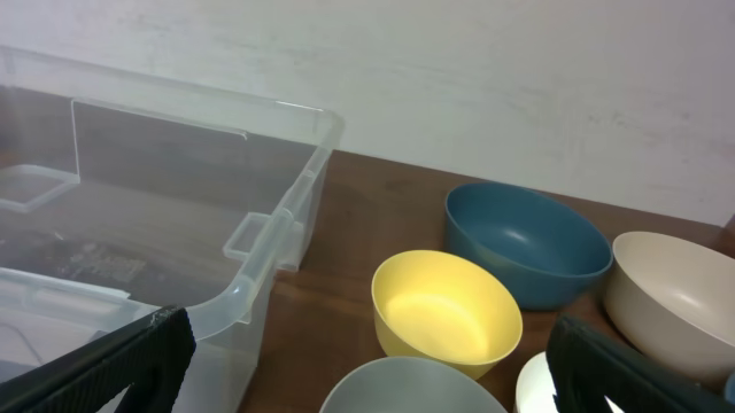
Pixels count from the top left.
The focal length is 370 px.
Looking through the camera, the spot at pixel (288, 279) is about 13.6 inches away.
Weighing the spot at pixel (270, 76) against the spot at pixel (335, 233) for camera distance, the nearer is the spot at pixel (335, 233).
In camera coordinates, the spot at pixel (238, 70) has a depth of 21.8 inches.
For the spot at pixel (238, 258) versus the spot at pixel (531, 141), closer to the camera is the spot at pixel (238, 258).
